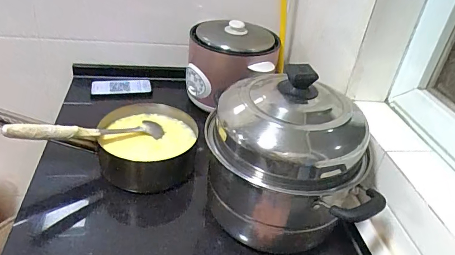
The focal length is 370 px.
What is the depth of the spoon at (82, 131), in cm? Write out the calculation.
Opposite edges: (1, 131), (163, 129)
Physical size across the line of sight ≈ 30.6 cm
Apparent size = √((163 - 1)² + (131 - 129)²) = 162 px
Distance = focal length · physical size / apparent size = 370 · 30.6 / 162 = 69.9 cm
